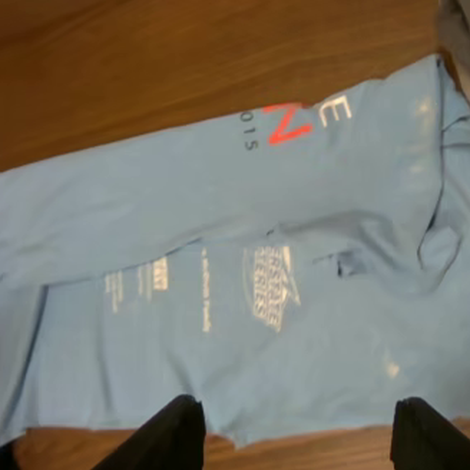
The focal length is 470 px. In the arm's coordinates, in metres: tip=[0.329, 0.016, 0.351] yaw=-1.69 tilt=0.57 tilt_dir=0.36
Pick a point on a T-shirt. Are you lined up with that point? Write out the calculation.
T-shirt: at (340, 294)
Where the gripper would land: (406, 312)
Error right in the picture ≈ -0.064 m
Error up in the picture ≈ 0.016 m
Picture right, in the arm's axes = (cos(yaw), sin(yaw)) = (cos(-1.69), sin(-1.69)) = (-0.119, -0.993)
Picture up, in the arm's axes = (-sin(yaw), cos(yaw)) = (0.993, -0.119)
Move = error right × picture right + error up × picture up = -0.064 × (-0.119, -0.993) + 0.016 × (0.993, -0.119) = (0.024, 0.062) m
New position = tip + move = (0.329, 0.016) + (0.024, 0.062) = (0.353, 0.078) m
Length of the move = √(0.024² + 0.062²) = 0.066 m
Lined up (within 0.02 m)? 0.066 ≥ 0.02, so no
